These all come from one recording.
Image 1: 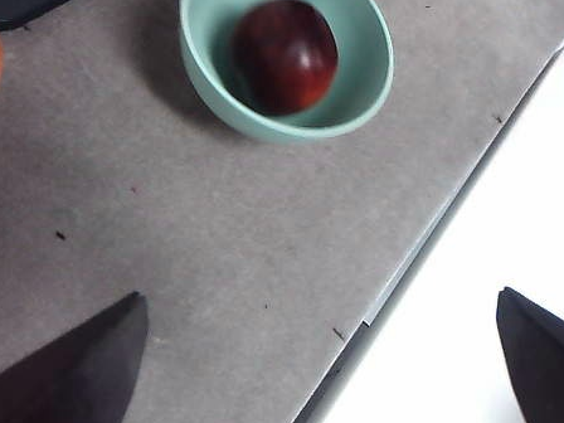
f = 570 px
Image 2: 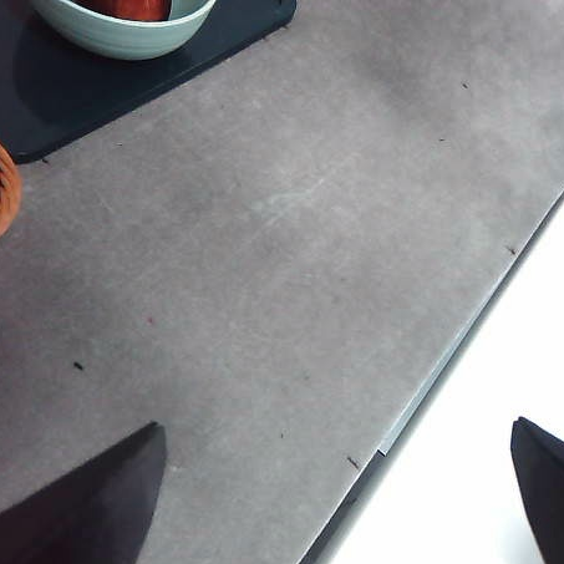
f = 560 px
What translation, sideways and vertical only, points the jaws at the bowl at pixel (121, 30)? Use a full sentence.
Getting the TCP in line with the bowl at pixel (121, 30) takes 12.1 cm to the left and 10.0 cm up.
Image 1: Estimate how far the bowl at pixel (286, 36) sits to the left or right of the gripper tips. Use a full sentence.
Lining my fingers up with the bowl at pixel (286, 36) takes a sideways move of 2.2 cm to the left.
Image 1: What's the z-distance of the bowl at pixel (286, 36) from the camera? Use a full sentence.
The z-distance from the camera to the bowl at pixel (286, 36) is 31.8 cm.
